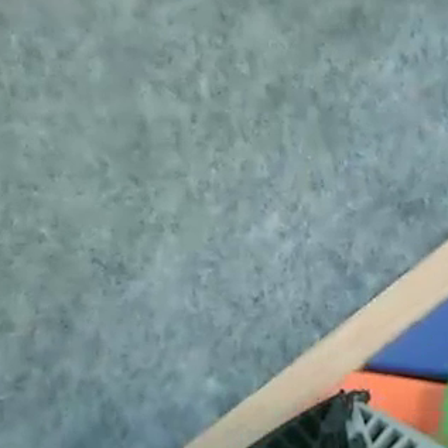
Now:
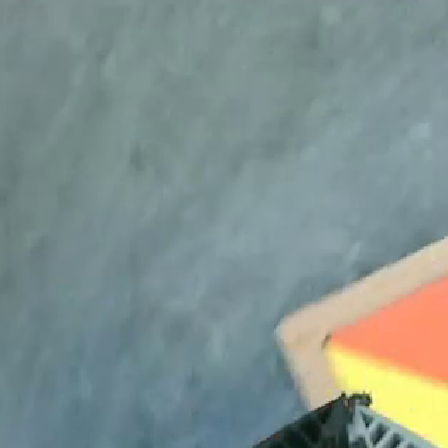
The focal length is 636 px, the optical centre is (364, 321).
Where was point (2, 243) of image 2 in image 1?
out of view
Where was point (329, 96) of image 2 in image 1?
[173, 201]
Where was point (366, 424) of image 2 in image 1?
on the gripper
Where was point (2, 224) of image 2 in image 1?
out of view
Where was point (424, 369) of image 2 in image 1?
out of view
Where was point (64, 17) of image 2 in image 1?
out of view
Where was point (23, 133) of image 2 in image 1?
out of view
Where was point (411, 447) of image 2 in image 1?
on the gripper
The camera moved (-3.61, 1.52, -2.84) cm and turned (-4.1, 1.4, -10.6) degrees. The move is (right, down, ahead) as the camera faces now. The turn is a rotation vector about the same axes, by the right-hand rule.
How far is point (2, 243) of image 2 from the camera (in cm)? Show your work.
In image 1: out of view, so can't triangulate
Depth by eye ≈ 21.8 cm
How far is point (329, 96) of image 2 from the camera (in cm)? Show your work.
In image 1: (173, 201)
Lens distortion: small
With the camera's turn undone = (173, 201) rotated by (4.1, -1.4, 10.6) degrees = (183, 117)
Disparity in x = 183 − 329 = -146 px
Pixels from centre = 183 − 364 = -181 px
Depth = (focal length × move right − pixels from centre × move ahead) ÷ disparity = (636 × (-3.61) − (-181) × (-2.84)) ÷ (-146) = (-2295.96 − 514.04) ÷ (-146) = -2810 ÷ (-146) = 19.2 cm
